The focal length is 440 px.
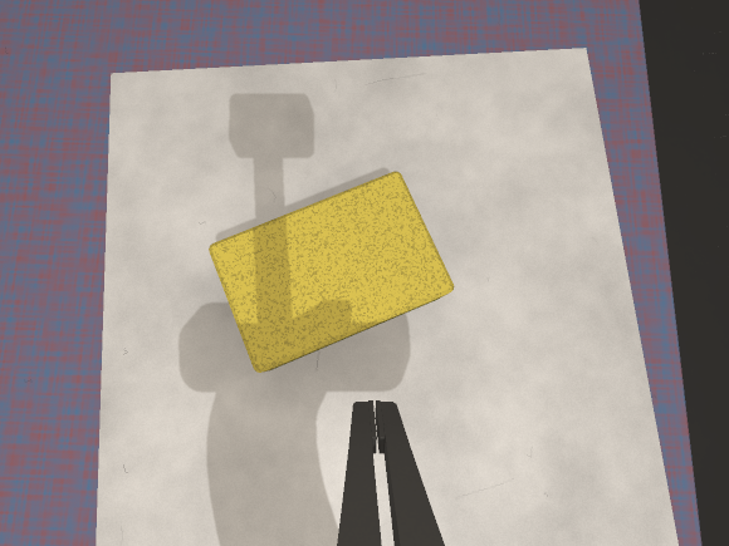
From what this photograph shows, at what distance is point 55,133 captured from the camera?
0.264 metres

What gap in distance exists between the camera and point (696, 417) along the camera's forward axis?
107.8 centimetres

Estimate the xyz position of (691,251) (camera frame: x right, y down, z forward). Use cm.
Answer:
(79.5, -5.2, 115.4)

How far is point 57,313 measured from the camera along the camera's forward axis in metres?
0.245

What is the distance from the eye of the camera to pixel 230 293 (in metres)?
0.221

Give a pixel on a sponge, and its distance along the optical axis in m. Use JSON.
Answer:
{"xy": [329, 271], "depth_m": 0.227}

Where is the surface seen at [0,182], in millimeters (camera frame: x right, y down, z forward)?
(-223, -55, 256)

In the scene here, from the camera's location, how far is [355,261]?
22.9 cm

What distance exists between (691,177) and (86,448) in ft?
4.620

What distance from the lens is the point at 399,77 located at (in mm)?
287

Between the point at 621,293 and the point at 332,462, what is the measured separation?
193 millimetres

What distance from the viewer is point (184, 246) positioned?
0.256 m

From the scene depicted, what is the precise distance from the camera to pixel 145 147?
0.266 meters
